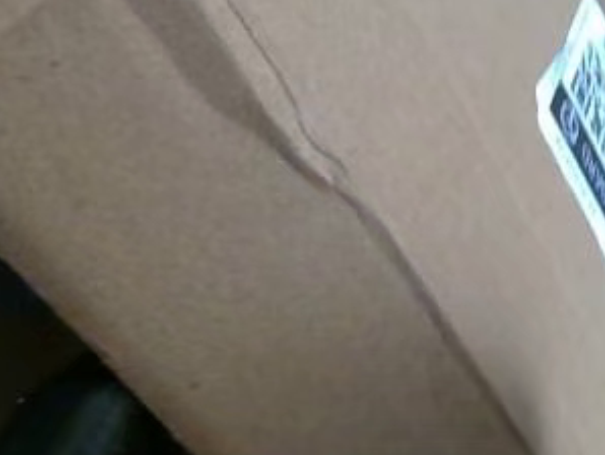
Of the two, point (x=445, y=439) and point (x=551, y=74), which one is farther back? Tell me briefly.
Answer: Point (x=551, y=74) is farther.
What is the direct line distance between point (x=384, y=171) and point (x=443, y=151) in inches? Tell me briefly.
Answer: About 0.6 inches apart.
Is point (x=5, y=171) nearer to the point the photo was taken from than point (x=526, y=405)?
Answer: yes
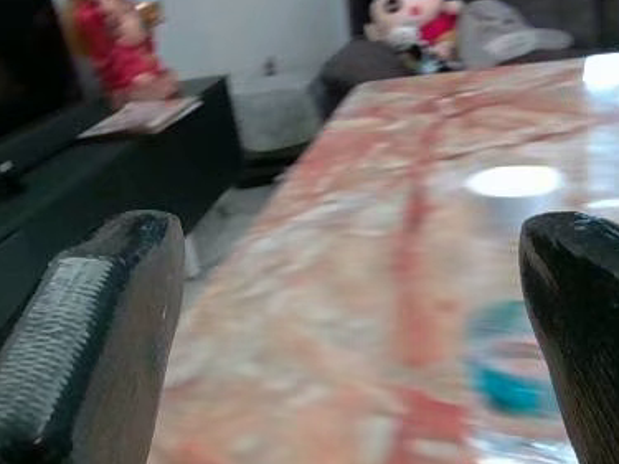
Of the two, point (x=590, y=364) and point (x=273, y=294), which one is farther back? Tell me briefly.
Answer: Point (x=273, y=294) is farther.
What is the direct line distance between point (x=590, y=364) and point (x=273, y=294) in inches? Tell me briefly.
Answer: About 15.9 inches apart.
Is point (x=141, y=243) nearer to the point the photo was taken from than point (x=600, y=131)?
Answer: yes
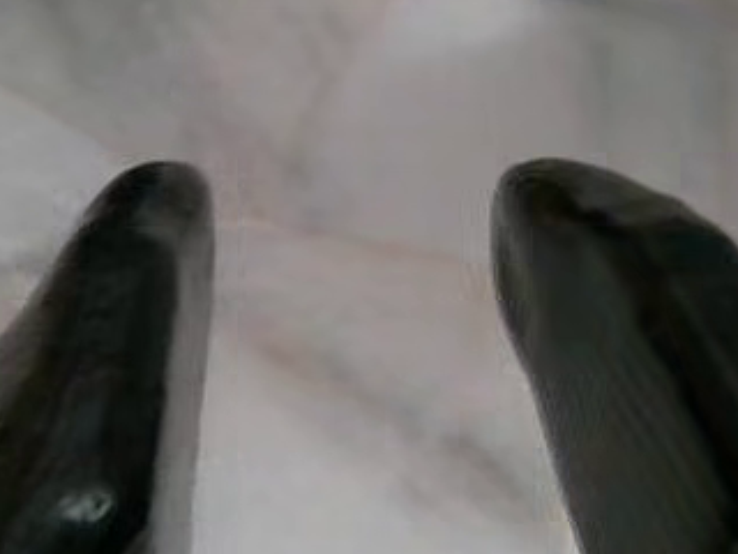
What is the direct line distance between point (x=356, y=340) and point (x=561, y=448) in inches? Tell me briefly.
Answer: About 25.1 inches apart.
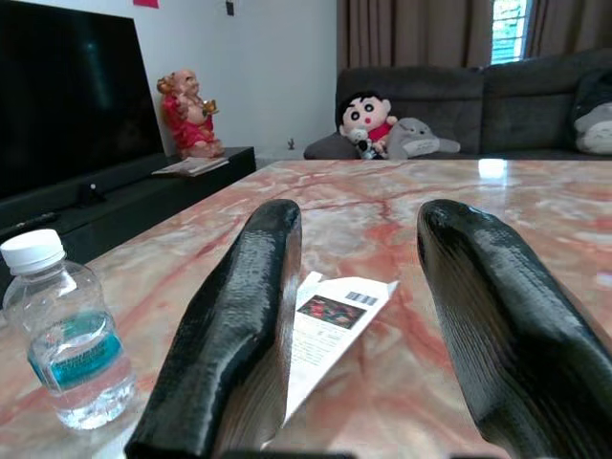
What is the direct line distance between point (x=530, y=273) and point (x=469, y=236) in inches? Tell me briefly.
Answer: About 0.5 inches apart.
